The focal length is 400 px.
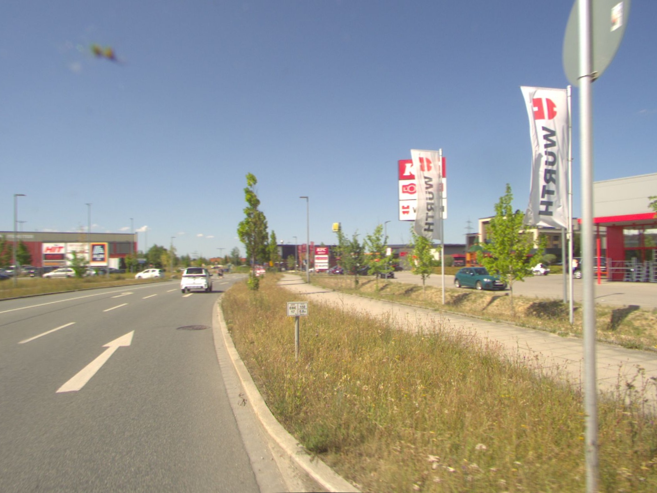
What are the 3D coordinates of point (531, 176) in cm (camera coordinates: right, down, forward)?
(559, -186, 1128)

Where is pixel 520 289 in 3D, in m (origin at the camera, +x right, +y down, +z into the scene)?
(12.05, 2.58, 25.46)

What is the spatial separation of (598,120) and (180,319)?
1058cm

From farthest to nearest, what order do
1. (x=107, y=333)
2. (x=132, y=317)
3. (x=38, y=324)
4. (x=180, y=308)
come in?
(x=180, y=308) > (x=132, y=317) > (x=38, y=324) > (x=107, y=333)

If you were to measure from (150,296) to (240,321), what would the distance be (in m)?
11.8

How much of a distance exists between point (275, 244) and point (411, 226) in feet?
141

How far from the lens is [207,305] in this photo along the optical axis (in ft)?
49.9

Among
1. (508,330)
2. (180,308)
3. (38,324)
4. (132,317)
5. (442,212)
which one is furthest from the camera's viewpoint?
(442,212)

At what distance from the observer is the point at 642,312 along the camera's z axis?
47.1 feet

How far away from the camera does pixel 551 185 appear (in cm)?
1162

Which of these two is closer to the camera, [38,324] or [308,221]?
[38,324]

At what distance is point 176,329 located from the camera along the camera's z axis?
9372mm

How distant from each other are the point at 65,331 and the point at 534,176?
1255 cm

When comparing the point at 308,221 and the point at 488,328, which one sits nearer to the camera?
the point at 488,328

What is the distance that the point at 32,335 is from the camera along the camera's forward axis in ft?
27.7

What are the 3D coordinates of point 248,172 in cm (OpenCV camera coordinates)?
(-373, -328, 1869)

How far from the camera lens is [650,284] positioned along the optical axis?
26559mm

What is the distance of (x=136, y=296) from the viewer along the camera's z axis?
63.7ft

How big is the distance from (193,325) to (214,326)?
71cm

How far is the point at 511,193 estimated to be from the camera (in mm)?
15660

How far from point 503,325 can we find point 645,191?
78.6 feet

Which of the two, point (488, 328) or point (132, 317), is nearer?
point (488, 328)

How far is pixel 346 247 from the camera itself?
36528 mm
